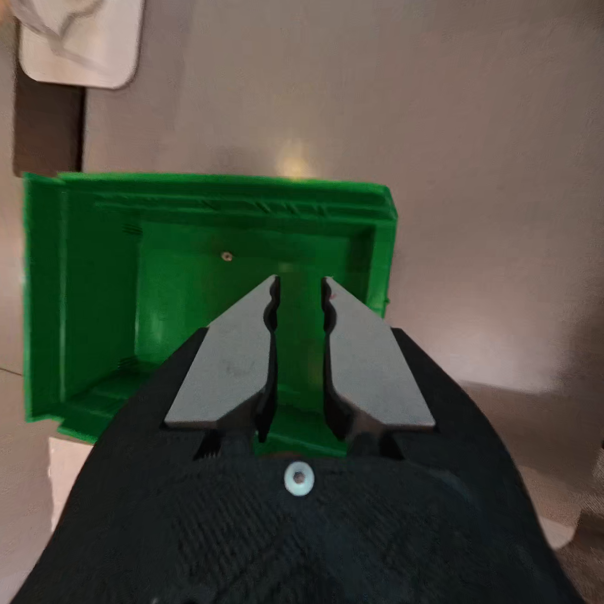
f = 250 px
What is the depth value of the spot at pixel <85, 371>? It's about 264 mm away.
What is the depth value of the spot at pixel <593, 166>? It's about 205 mm away.
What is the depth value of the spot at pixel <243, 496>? It's about 47 mm away.
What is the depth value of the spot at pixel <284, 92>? It's about 249 mm away.
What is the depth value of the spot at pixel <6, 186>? It's about 332 mm away.
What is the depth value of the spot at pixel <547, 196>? It's about 213 mm away.
